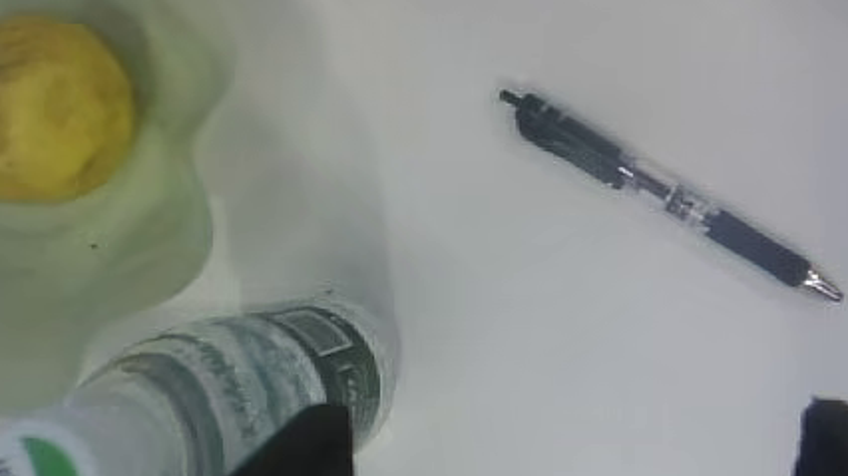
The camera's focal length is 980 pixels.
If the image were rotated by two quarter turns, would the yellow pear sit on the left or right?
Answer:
Right
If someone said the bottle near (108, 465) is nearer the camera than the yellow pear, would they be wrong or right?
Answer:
Right
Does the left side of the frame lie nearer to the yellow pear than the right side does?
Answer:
Yes
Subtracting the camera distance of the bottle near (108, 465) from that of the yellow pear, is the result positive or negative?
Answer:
Positive
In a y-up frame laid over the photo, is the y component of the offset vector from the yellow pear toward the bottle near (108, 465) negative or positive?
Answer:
Negative
